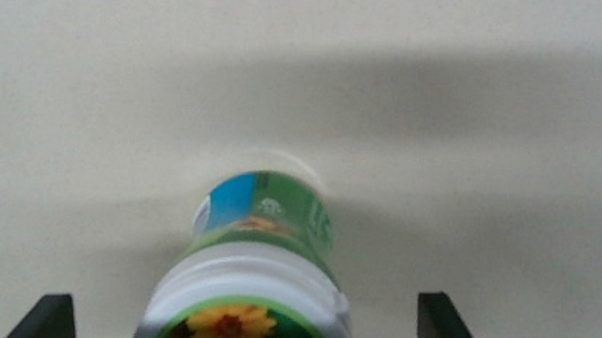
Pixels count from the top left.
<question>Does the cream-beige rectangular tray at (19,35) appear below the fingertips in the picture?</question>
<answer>No.</answer>
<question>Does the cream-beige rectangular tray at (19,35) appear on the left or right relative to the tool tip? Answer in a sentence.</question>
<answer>The side of the gripper that the cream-beige rectangular tray at (19,35) is on is the left.</answer>
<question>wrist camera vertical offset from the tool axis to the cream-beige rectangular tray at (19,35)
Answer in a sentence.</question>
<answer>The up/down offset of the cream-beige rectangular tray at (19,35) from the tool axis, in the tool frame, is 0.068 m up.</answer>
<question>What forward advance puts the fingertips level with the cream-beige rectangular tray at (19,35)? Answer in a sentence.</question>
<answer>The approach depth from the fingertips to the cream-beige rectangular tray at (19,35) is about 0.061 m.</answer>
